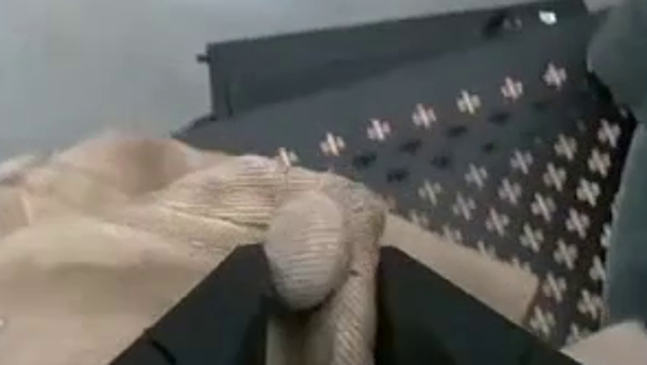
Of the spot at pixel (406, 135) and the spot at pixel (262, 23), the one in front from the camera's view is the spot at pixel (406, 135).
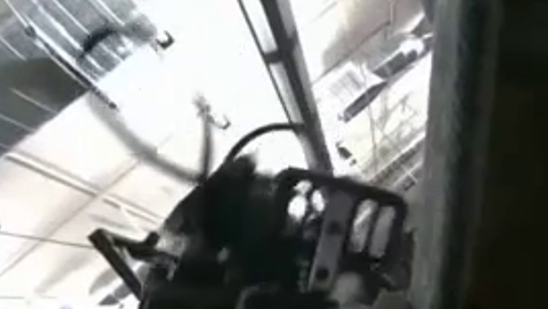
Of the spot at pixel (39, 21) and the spot at pixel (1, 203), the one in front from the camera's view is the spot at pixel (39, 21).
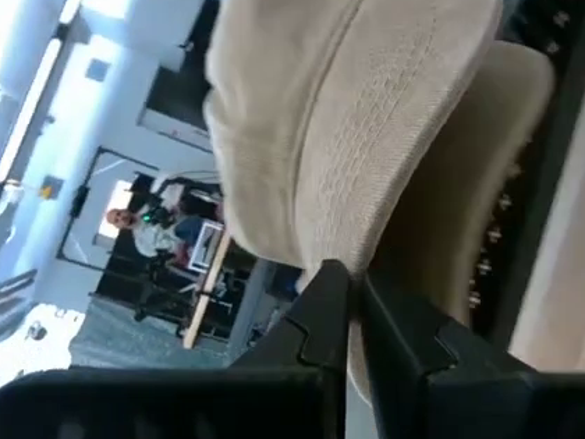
Of the spot at pixel (454, 36) and the spot at pixel (550, 322), the one in front from the camera's view is the spot at pixel (454, 36).
